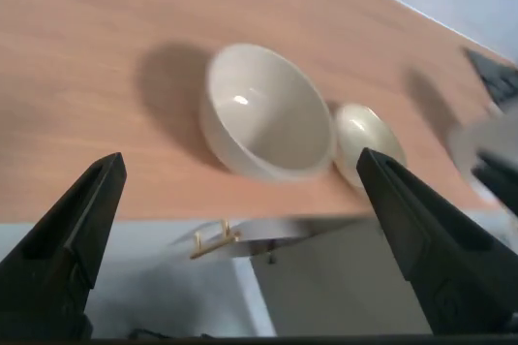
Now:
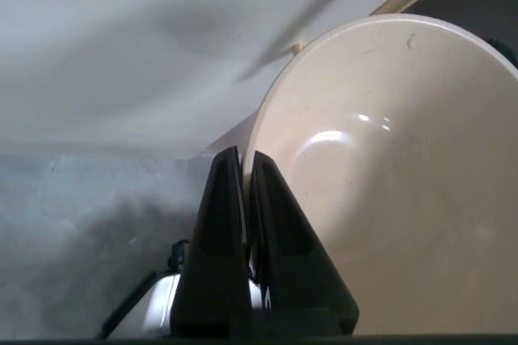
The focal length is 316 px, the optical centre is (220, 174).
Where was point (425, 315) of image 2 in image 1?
out of view
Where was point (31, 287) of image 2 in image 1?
out of view
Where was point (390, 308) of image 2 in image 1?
out of view
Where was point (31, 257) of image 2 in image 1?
out of view
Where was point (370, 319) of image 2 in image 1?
out of view
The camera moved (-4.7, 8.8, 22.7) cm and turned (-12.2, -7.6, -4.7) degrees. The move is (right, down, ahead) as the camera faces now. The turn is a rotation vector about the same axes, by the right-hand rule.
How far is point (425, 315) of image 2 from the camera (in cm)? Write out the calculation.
In image 1: out of view, so can't triangulate
Depth ~ 14.6 cm
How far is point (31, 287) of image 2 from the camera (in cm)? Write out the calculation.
In image 1: out of view, so can't triangulate
Depth ~ 66.2 cm
